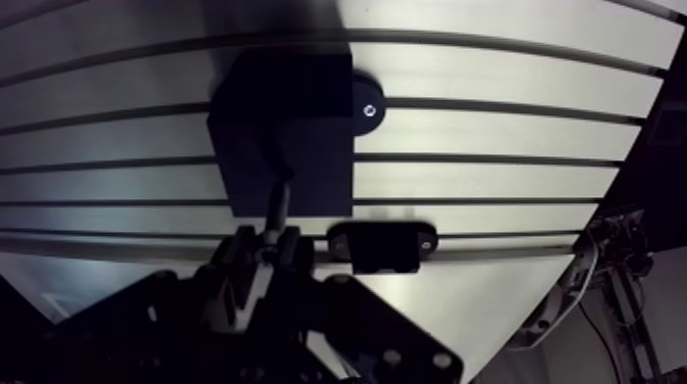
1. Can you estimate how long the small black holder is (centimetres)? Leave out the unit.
10.2
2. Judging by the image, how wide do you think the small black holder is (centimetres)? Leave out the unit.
4.6
